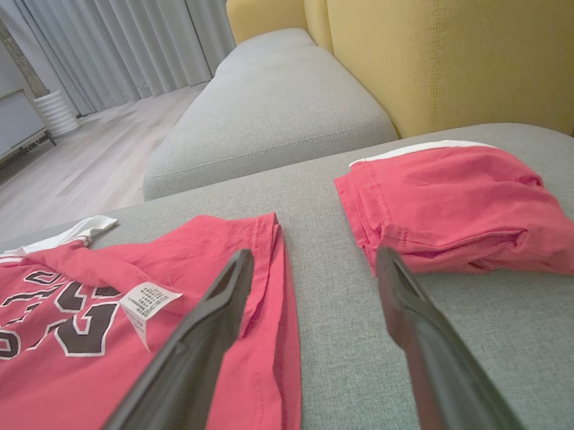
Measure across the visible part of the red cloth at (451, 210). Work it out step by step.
True size ≈ 15.3 cm
Opposite edges: (345, 210), (561, 210)
Size in pixels = 561 - 345 = 216 px
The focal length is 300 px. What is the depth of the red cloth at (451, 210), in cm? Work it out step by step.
Distance from the camera = focal length · true size / size in pixels = 300 · 15.3 / 216 = 21.2 cm
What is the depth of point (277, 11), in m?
2.340
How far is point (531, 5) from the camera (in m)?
0.421
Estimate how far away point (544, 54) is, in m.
0.464
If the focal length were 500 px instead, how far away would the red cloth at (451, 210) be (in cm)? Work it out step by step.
Distance from the camera = focal length · true size / size in pixels = 500 · 15.3 / 216 = 35.4 cm
